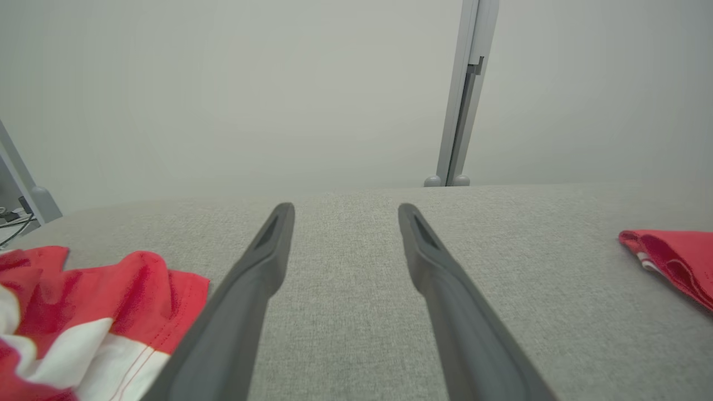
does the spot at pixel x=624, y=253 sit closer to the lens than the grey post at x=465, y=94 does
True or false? true
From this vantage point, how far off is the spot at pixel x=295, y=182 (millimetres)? 649 millimetres
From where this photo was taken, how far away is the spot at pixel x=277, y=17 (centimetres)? 48 centimetres
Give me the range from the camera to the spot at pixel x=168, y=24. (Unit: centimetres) 47 centimetres
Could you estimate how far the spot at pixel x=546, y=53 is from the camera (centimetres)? 53 centimetres
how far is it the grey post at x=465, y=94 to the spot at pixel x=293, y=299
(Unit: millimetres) 562 millimetres
